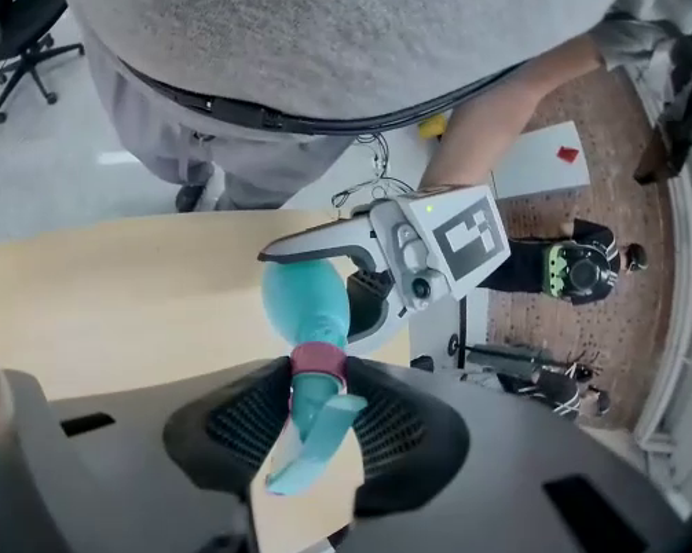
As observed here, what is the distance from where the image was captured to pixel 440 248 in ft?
0.512

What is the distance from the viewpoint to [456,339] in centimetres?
251.8

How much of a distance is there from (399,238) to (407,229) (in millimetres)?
10

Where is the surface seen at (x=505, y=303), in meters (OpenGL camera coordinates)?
(1.882, -0.343, -2.192)

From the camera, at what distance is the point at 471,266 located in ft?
0.526

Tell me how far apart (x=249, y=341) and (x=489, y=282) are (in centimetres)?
166.8

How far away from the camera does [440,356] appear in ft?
7.694

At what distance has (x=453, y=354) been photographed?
2503mm

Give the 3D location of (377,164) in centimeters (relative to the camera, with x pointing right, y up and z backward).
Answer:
(31.5, 103.3, -177.2)

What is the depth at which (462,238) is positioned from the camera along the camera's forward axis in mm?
156

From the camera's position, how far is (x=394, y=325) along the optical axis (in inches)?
7.77

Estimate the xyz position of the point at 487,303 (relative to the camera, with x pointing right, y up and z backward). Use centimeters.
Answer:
(174.7, -35.2, -236.4)

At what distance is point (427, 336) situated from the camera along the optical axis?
2148mm

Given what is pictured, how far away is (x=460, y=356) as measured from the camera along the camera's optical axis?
2517 millimetres
